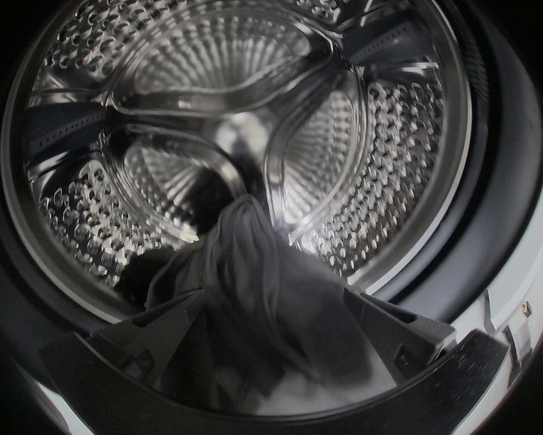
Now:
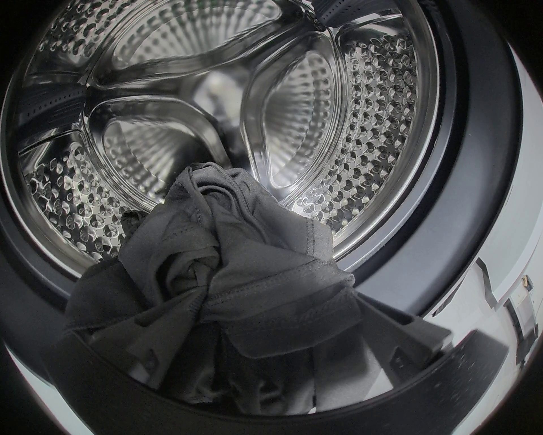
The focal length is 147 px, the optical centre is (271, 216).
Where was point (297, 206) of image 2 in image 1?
[308, 242]
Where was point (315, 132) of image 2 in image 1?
[331, 167]
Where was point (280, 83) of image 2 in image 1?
[304, 123]
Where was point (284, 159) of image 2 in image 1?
[300, 194]
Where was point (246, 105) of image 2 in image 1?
[269, 145]
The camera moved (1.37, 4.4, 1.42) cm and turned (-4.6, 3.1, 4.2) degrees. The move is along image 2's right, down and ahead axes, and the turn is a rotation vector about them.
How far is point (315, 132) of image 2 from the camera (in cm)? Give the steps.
Same point in image 1: (331, 167)
Lens distortion: too large to triangulate
Depth ≈ 29.4 cm
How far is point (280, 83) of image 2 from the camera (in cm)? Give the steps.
Same point in image 1: (304, 123)
Lens distortion: too large to triangulate
Depth ≈ 19.2 cm
